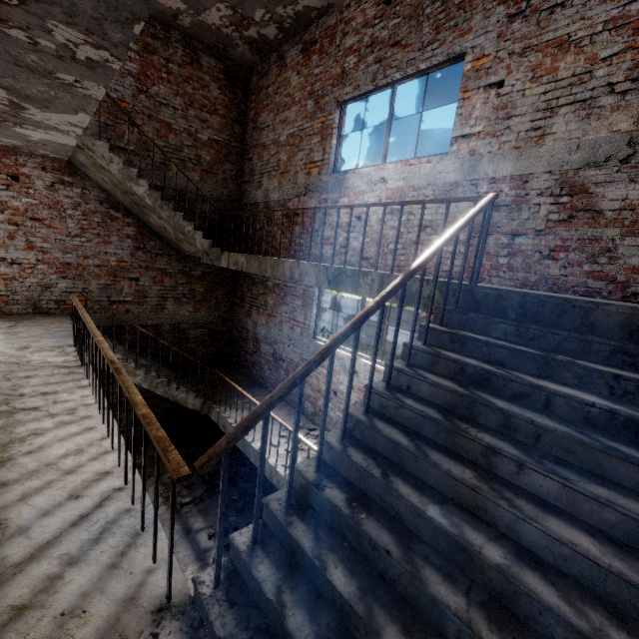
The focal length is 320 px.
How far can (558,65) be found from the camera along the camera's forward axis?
145 inches

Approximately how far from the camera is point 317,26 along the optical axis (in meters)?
6.66

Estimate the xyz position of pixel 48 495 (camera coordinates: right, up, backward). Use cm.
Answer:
(-192, -125, -226)

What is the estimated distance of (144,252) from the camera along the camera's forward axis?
7949 millimetres

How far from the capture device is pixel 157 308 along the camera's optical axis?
8422 mm

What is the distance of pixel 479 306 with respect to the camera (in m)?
2.68

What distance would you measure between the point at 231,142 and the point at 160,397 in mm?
7355

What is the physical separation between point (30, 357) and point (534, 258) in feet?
22.7

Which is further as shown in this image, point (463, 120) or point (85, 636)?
point (463, 120)

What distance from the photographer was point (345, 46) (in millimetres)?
6082

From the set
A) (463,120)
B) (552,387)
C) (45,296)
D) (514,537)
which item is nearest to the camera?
(514,537)

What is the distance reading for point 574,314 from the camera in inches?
87.0

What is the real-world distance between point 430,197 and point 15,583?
5.65 m

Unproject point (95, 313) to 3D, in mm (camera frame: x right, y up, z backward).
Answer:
(-5295, 153, -7547)

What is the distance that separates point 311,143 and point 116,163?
378 cm

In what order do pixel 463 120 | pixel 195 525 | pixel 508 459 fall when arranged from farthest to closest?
pixel 195 525 → pixel 463 120 → pixel 508 459

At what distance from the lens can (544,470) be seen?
4.95 ft

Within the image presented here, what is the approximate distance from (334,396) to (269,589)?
5129 millimetres

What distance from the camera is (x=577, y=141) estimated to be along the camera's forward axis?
3.57m

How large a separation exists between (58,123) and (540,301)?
19.4ft

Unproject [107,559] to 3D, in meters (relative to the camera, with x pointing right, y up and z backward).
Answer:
(-1.24, -1.40, -1.86)

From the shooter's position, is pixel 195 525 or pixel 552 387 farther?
pixel 195 525

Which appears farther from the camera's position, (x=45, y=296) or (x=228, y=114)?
(x=228, y=114)
